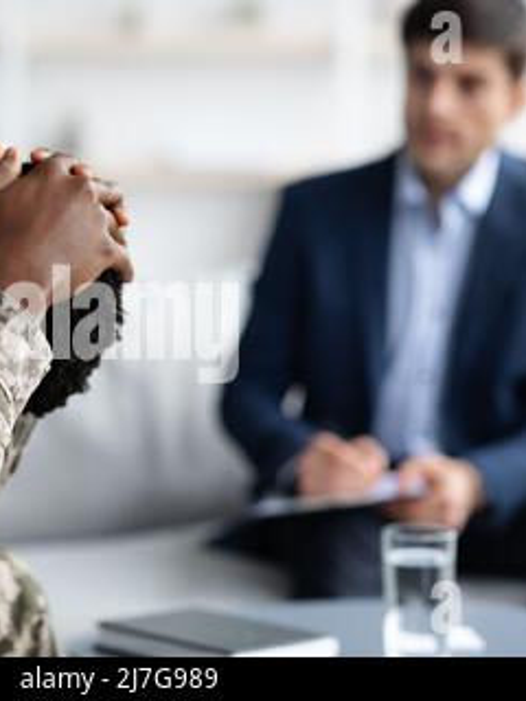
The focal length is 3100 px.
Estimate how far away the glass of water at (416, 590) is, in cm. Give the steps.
Edge pixels: (419, 526), (422, 656)
True span ~ 11.9 cm
Apparent span = sqrt((422 - 419)**2 + (656 - 526)**2) = 130 px
Depth = focal length * true span / apparent span = 3100 * 11.9 / 130 = 283.8 cm
